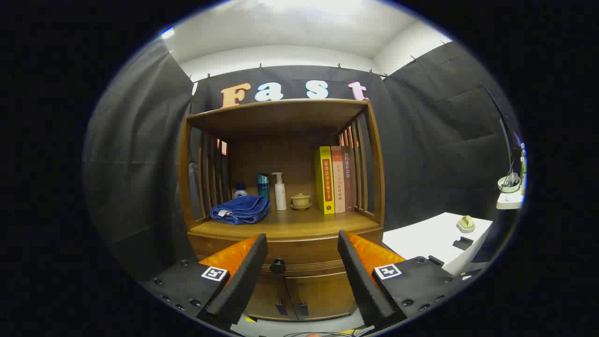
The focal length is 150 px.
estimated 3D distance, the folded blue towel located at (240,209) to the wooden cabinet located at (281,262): 9 inches
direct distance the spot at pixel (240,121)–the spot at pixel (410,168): 50 inches
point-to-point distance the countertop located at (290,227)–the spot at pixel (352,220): 7 inches
